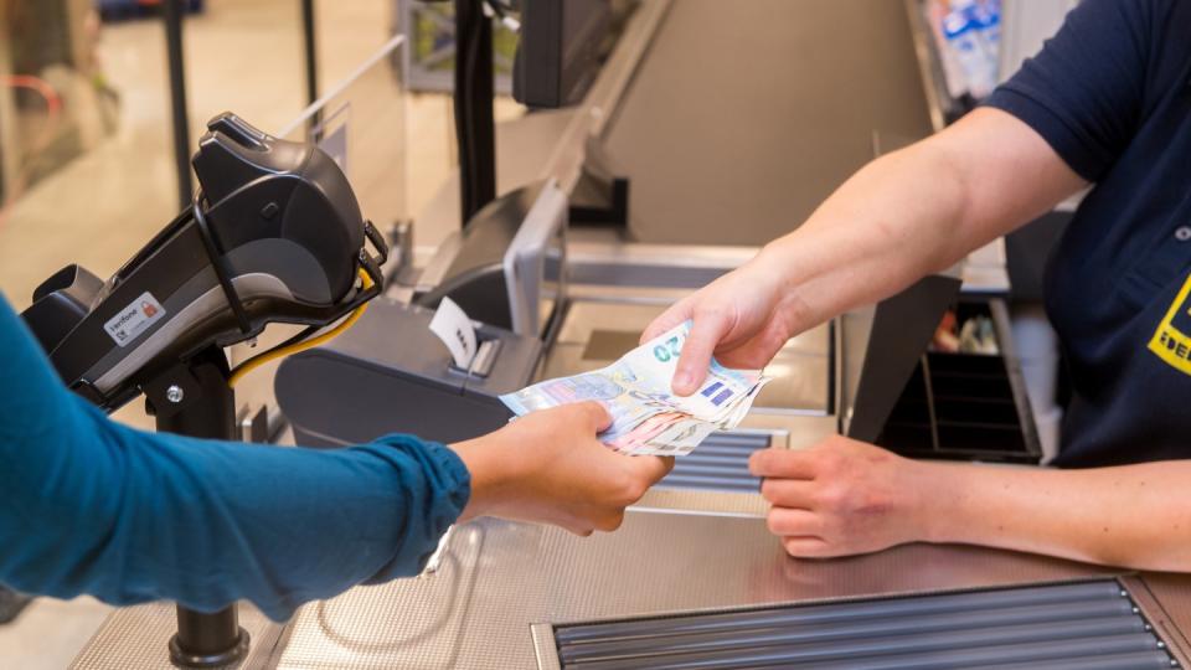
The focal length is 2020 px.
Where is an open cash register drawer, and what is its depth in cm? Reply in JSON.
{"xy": [965, 400], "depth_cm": 164.8}
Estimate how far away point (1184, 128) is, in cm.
144.0
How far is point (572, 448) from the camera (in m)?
1.162
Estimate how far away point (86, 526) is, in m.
0.924
